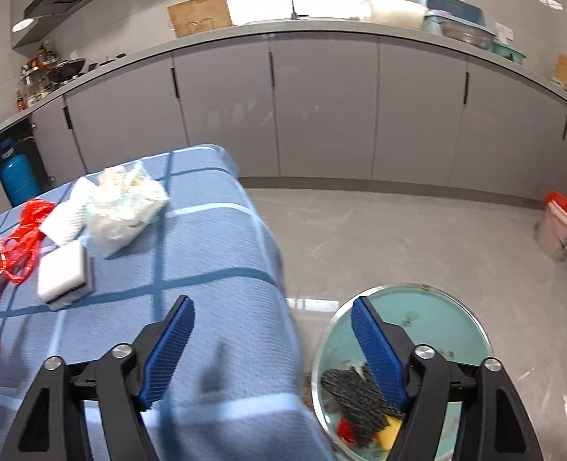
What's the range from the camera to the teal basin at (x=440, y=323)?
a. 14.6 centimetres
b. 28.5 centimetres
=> b. 28.5 centimetres
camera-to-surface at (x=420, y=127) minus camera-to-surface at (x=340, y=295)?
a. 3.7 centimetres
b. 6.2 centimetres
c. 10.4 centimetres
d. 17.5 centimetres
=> d. 17.5 centimetres
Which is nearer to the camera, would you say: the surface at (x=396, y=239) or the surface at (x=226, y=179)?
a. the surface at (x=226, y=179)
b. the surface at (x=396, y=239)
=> a. the surface at (x=226, y=179)
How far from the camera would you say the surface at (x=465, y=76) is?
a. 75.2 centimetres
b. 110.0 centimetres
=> a. 75.2 centimetres
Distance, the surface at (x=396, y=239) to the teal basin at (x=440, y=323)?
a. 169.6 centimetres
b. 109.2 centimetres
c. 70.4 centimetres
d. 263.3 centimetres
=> c. 70.4 centimetres
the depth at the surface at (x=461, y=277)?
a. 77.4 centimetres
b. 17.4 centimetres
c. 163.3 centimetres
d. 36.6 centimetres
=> a. 77.4 centimetres
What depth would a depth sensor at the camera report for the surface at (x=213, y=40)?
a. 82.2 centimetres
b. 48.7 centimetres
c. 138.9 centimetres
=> a. 82.2 centimetres
